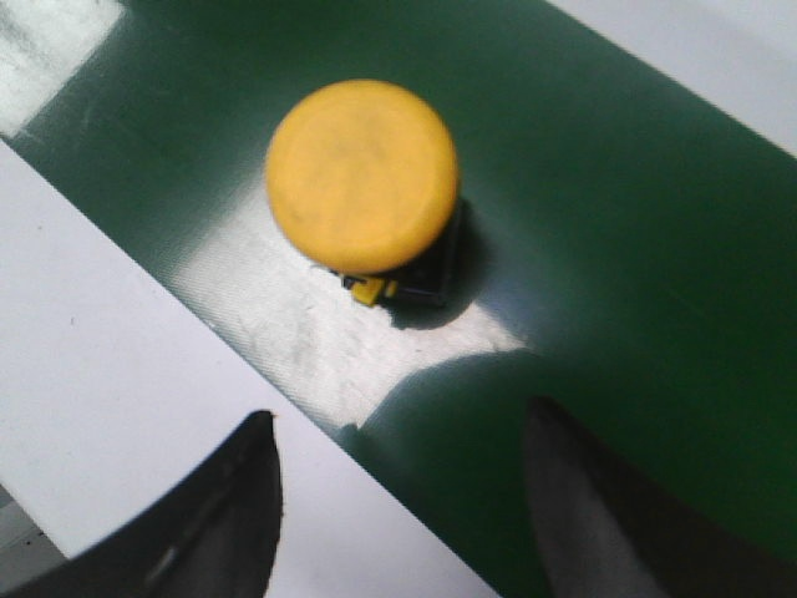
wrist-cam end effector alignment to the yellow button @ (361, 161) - left by 0.4 inches and up by 2.0 inches
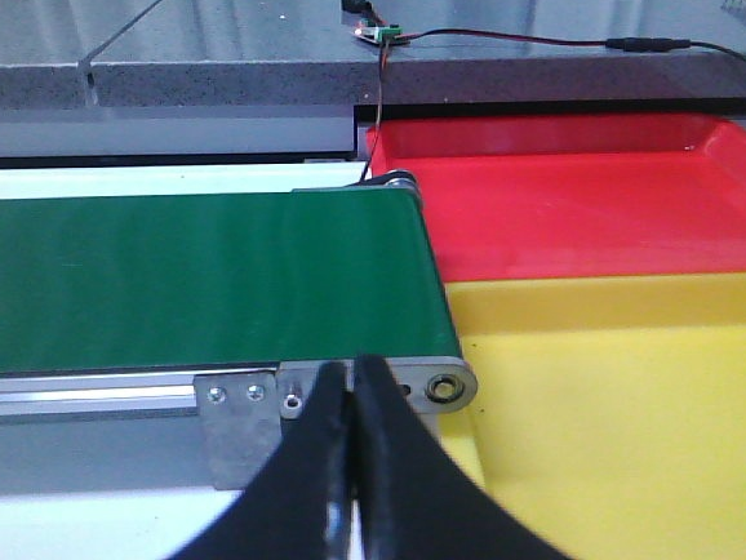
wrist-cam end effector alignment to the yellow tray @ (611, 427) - right by 4.9 inches and down by 5.0 inches
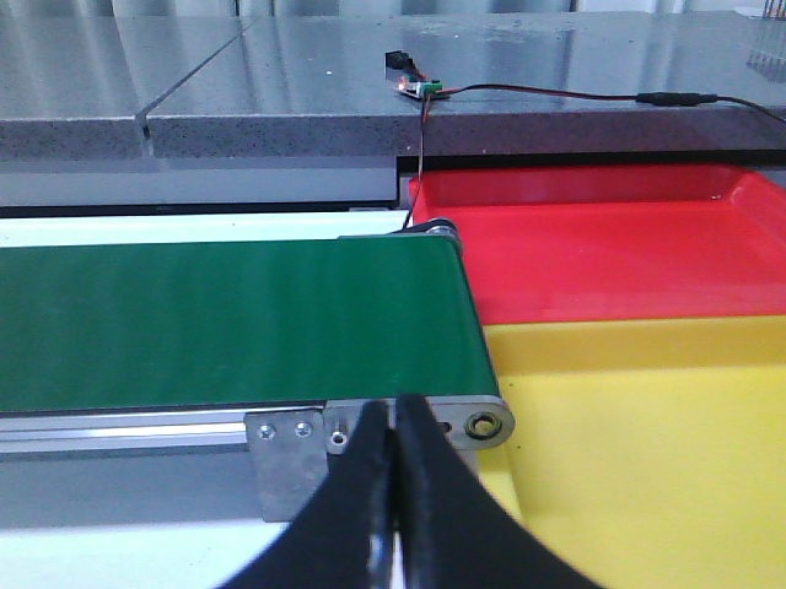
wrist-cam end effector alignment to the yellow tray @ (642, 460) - right by 5.0 inches and down by 5.0 inches
